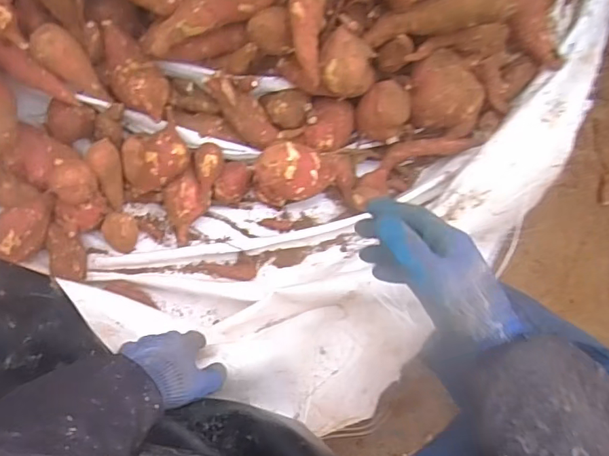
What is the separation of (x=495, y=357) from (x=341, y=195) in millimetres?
535

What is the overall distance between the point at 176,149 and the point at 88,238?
24.1 cm

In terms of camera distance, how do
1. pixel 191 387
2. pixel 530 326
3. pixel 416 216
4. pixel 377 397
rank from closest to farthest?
1. pixel 416 216
2. pixel 191 387
3. pixel 530 326
4. pixel 377 397

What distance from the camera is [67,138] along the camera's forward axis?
79.6cm

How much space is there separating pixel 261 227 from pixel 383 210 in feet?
1.49

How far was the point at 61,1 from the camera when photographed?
69.1cm

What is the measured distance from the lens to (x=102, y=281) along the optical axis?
32.10 inches

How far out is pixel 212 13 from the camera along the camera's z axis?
0.70 m

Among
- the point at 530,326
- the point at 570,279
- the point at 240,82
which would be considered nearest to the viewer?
the point at 530,326

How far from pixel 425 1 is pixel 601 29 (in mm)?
392

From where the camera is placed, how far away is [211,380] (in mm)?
553

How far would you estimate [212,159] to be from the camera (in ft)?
2.63

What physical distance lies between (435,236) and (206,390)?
29.9 centimetres

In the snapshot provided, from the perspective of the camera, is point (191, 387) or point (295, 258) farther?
point (295, 258)

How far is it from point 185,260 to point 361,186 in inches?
12.79

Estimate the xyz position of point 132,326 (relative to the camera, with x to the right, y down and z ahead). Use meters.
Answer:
(-0.246, 0.140, 0.701)

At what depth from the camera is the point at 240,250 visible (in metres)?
0.85

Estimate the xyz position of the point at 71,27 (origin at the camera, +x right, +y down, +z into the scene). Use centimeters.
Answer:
(-32.8, -28.1, 71.1)

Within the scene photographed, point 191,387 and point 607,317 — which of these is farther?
point 607,317

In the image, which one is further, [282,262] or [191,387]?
[282,262]

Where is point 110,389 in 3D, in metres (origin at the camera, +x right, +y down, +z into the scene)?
(-0.167, 0.139, 0.416)

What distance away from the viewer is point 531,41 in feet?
2.91

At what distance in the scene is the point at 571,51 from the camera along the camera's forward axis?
0.92 meters
